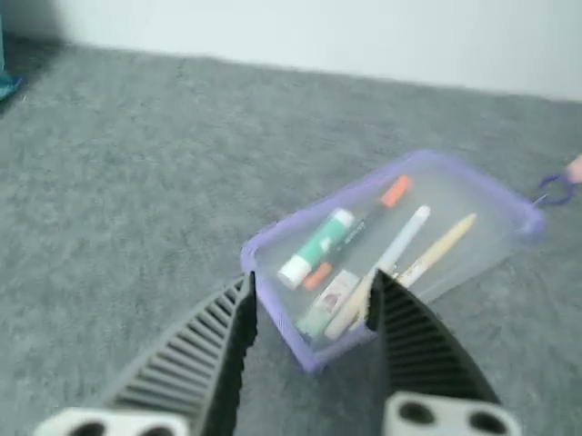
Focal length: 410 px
The surface at [560, 299] nearer to the lens than the surface at [233, 63]? (yes/no)
Yes.
What's the depth of the surface at [536, 289] in this frame? Measure in cm.
Around 35.7 cm.
Quick sanity check: the surface at [269, 76] more than 100 cm out from the camera? (yes/no)
No.
Is the gap between the camera and the surface at [560, 243] smaller than 50 cm? (yes/no)
Yes.
